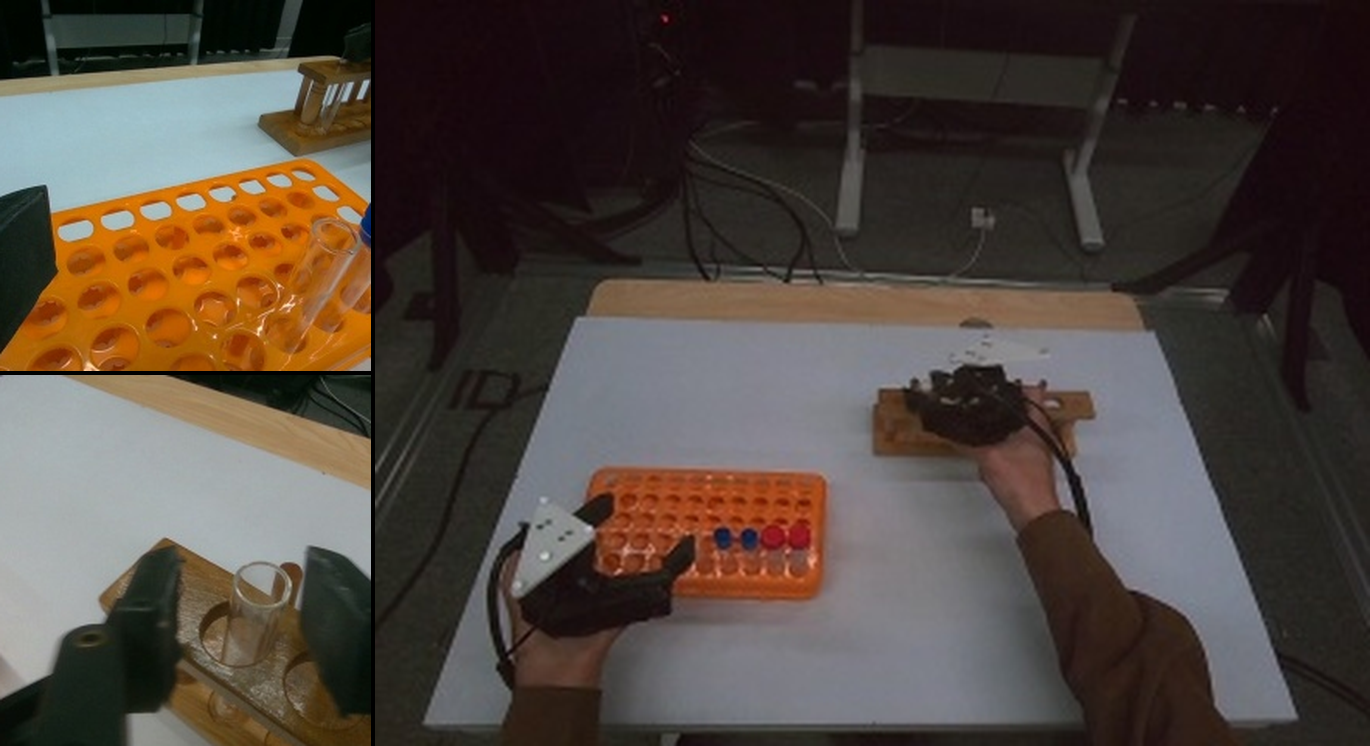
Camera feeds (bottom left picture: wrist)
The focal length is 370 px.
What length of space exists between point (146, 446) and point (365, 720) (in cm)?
29.3

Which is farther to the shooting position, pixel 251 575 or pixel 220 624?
pixel 220 624

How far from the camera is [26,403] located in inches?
16.09

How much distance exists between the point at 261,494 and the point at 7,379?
36.1 cm

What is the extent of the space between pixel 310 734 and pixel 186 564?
66mm

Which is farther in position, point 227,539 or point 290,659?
point 227,539

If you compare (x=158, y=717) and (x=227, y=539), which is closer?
(x=158, y=717)

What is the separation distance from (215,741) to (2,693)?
116 mm

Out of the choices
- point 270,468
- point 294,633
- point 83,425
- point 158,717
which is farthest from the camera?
point 83,425

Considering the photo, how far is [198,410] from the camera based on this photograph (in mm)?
407

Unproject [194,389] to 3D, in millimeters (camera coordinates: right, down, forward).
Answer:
(12, -202, 439)

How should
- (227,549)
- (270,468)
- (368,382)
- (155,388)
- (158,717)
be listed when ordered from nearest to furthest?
(158,717), (227,549), (270,468), (155,388), (368,382)

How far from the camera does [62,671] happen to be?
0.062 metres

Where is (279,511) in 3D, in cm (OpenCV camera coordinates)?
(6.8, -3.5, 26.7)

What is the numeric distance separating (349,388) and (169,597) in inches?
74.17

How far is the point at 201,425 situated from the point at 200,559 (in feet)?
0.948

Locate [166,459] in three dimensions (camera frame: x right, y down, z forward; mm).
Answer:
(-16, -86, 320)

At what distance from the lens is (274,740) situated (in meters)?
0.157

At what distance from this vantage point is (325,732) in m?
0.093

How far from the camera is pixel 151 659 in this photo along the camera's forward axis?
0.077 m

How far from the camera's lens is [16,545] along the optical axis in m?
0.270

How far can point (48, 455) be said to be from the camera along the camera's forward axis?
34.1 centimetres

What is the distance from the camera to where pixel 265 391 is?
4.779ft
